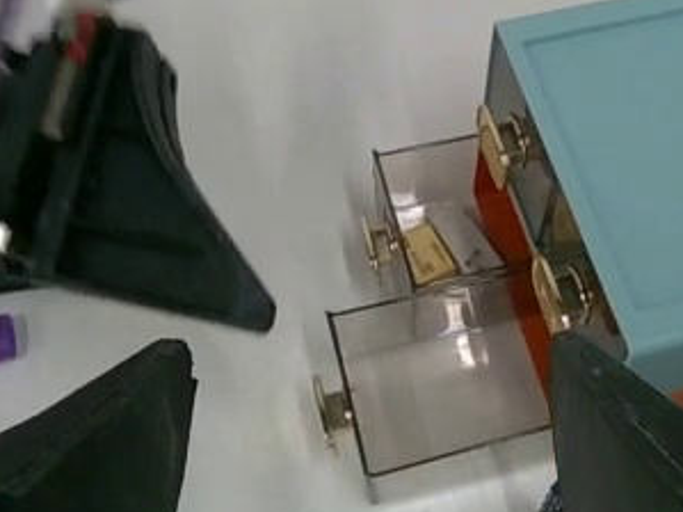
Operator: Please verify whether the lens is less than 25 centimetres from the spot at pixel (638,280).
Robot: No.
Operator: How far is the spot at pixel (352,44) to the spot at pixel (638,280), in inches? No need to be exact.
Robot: Around 12 inches.
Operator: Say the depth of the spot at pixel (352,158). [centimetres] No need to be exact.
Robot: Depth: 54 centimetres.
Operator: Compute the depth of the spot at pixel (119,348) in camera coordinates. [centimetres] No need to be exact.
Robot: Roughly 49 centimetres.
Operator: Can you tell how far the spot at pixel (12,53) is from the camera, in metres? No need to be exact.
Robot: 0.32 metres, roughly.
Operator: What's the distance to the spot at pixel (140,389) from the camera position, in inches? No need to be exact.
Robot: 5 inches, roughly.
